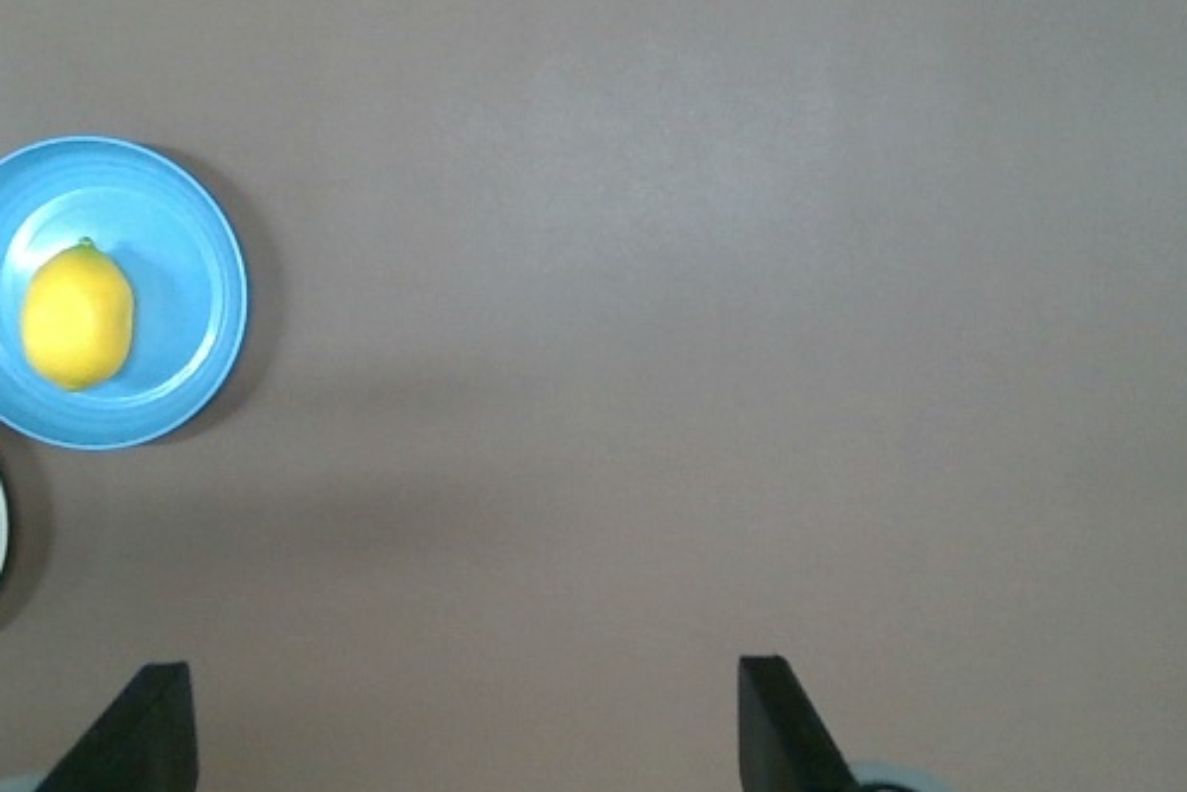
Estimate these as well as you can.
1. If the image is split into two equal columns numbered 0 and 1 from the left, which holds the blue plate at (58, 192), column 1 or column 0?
column 0
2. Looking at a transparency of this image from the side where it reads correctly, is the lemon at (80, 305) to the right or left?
left
